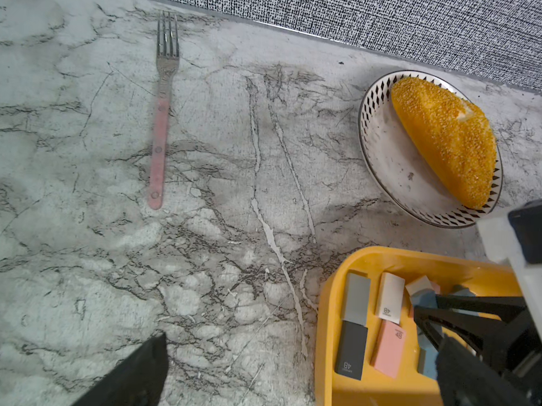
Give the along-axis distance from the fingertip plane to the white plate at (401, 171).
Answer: About 257 millimeters.
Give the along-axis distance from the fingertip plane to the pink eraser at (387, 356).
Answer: About 109 millimeters.
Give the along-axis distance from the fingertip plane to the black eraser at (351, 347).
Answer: About 107 millimeters.
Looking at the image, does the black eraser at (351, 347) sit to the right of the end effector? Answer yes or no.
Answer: Yes.
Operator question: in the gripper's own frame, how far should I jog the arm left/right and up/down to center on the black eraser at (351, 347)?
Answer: Right by 52 millimeters, then down by 149 millimeters.
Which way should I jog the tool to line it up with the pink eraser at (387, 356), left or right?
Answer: Right.
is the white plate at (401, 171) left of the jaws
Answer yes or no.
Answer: No.
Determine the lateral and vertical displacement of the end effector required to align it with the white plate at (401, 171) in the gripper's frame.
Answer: Right by 131 millimeters, then down by 44 millimeters.
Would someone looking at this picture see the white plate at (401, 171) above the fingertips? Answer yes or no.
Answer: Yes.
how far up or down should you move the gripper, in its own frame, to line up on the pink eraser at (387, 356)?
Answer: Down by 163 millimeters.
